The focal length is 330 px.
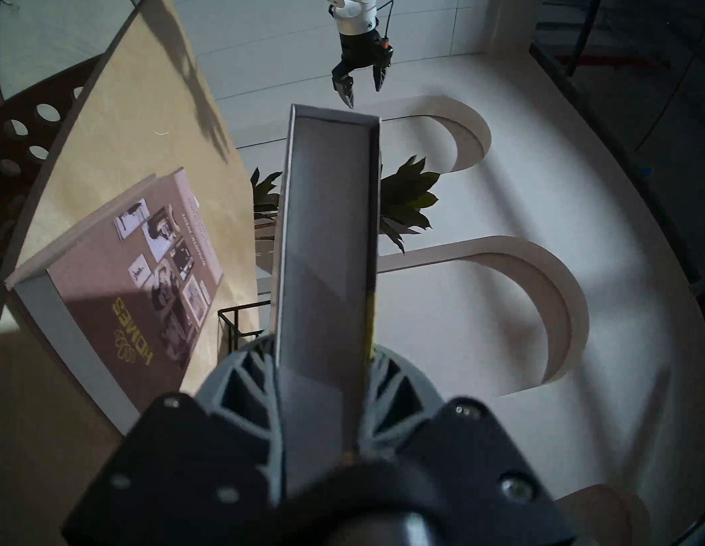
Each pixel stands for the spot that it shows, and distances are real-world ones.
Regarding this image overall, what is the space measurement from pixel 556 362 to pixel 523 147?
1355 mm

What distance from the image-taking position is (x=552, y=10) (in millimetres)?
3334

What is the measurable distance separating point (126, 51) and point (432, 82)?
2.554 m

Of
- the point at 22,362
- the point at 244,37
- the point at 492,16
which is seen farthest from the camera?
the point at 492,16

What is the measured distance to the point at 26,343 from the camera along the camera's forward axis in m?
0.170

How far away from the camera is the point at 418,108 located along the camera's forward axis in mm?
2430

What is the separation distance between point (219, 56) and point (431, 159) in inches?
69.02

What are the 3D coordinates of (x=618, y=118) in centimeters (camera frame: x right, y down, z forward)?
(267.4, -148.9, 283.9)

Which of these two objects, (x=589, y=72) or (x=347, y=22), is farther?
(x=589, y=72)

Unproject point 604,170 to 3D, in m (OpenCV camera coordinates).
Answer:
(1.682, -0.656, 1.991)

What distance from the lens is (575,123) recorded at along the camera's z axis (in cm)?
218.2

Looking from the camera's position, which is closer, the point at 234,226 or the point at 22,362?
the point at 22,362

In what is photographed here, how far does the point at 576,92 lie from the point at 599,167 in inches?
28.58

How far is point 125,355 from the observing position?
224mm

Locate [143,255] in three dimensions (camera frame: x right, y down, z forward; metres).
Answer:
(-0.190, -0.014, 0.273)

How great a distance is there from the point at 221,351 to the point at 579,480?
161.0cm

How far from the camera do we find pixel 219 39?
201.0cm

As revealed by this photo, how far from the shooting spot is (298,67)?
2.360 m

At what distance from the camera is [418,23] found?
7.290 feet

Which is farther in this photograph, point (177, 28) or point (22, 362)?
point (177, 28)

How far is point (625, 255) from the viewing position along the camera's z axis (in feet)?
5.668

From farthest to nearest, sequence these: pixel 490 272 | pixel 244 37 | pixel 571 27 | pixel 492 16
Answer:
1. pixel 571 27
2. pixel 492 16
3. pixel 244 37
4. pixel 490 272

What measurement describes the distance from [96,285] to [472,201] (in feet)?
6.429
